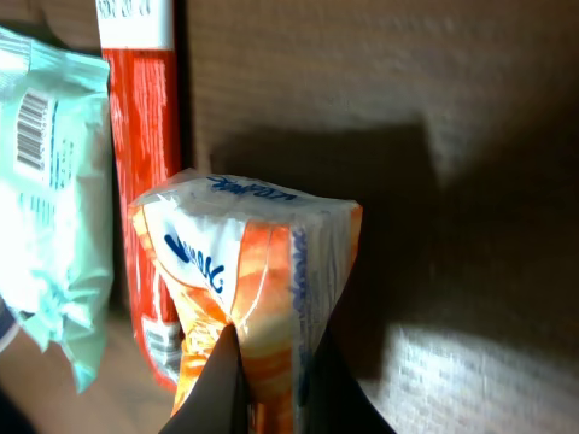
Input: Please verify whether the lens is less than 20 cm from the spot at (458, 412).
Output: yes
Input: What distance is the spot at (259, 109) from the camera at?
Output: approx. 9.4 cm
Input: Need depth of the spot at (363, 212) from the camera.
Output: approx. 8.9 cm
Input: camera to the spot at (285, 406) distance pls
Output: approx. 7.5 cm
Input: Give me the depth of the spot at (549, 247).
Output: approx. 7.2 cm
